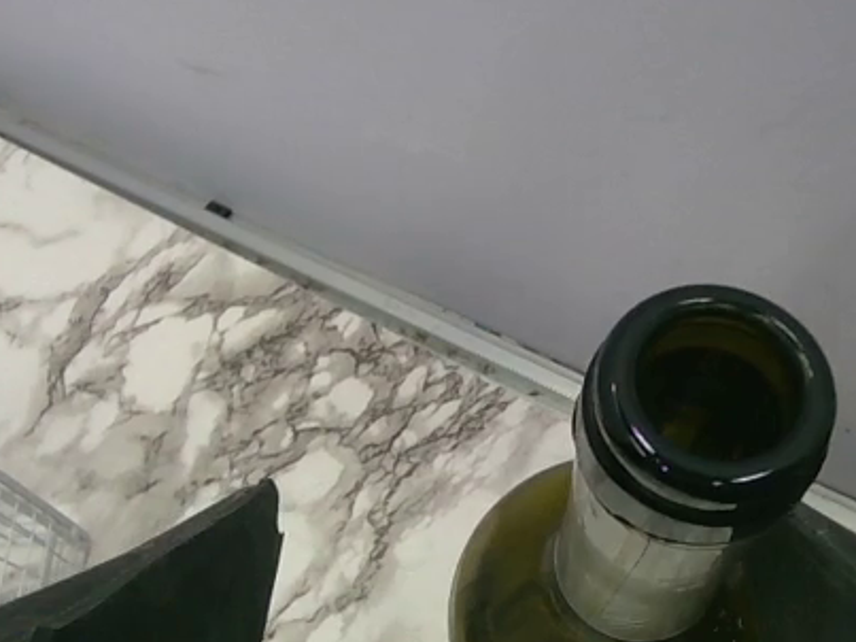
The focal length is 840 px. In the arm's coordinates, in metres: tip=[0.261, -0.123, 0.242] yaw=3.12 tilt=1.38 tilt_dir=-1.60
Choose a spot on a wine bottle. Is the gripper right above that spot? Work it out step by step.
Wine bottle: at (602, 638)
Where the gripper would land: (514, 562)
Offset right in the picture ≈ 0.017 m
Offset up in the picture ≈ -0.020 m
Picture right, in the arm's axes = (cos(yaw), sin(yaw)) = (cos(3.12), sin(3.12)) = (-1.000, 0.022)
Picture up, in the arm's axes = (-sin(yaw), cos(yaw)) = (-0.022, -1.000)
Move = offset right · picture right + offset up · picture up = 0.017 · (-1.000, 0.022) + (-0.020) · (-0.022, -1.000) = (-0.017, 0.020) m
Target = tip + move = (0.261, -0.123) + (-0.017, 0.020) = (0.244, -0.103) m
Length of the move = √((-0.017)² + 0.020²) = 0.026 m
Lined up (within 0.02 m)? 0.026 ≥ 0.02, so no
